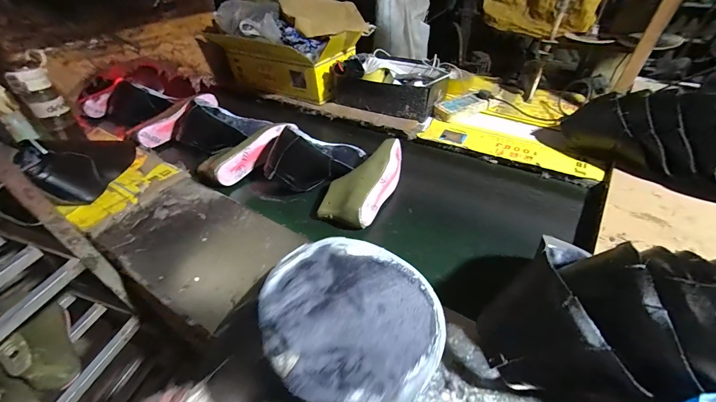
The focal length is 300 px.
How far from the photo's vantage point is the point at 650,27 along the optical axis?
73.2 centimetres

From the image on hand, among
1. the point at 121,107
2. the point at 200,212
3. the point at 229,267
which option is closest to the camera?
the point at 229,267

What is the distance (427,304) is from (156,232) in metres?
0.532

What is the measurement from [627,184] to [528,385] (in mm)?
519

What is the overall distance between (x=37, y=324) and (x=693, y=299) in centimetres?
96.8

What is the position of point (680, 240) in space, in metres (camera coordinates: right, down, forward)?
(0.561, 0.068, 0.529)

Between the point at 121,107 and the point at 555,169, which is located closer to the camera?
the point at 555,169

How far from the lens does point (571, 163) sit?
720 millimetres

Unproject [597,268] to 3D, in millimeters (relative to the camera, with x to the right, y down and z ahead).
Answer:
(280, 79, 357)

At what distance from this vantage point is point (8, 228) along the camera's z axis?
581mm

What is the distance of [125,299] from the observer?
24.52 inches

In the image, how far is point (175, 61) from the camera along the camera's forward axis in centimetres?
103.5

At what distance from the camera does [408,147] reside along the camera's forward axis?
84.2 cm

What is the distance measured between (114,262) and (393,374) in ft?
1.848

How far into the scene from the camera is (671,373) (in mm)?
281

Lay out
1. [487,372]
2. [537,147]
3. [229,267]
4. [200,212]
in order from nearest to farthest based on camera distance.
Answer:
[487,372] < [229,267] < [200,212] < [537,147]

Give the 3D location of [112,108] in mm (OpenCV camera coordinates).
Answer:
(-852, -322, 1057)

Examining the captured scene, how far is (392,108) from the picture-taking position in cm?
91.5

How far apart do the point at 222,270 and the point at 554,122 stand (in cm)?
89.5

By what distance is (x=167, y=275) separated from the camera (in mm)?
518

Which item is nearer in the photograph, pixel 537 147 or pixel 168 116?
pixel 537 147

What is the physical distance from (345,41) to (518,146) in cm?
58.9

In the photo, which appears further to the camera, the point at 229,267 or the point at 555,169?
the point at 555,169
